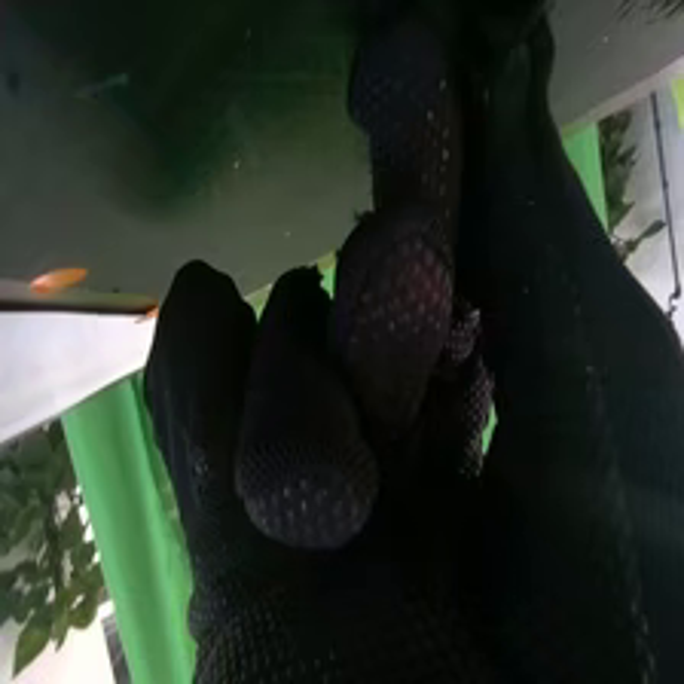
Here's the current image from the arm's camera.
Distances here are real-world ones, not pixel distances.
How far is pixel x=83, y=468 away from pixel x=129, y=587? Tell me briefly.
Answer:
Straight line: 0.29 metres.
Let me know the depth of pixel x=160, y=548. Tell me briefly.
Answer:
It's about 1.26 metres away.
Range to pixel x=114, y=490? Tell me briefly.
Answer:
Estimated at 1.23 metres.
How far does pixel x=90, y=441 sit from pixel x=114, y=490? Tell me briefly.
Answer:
Close to 0.13 metres.
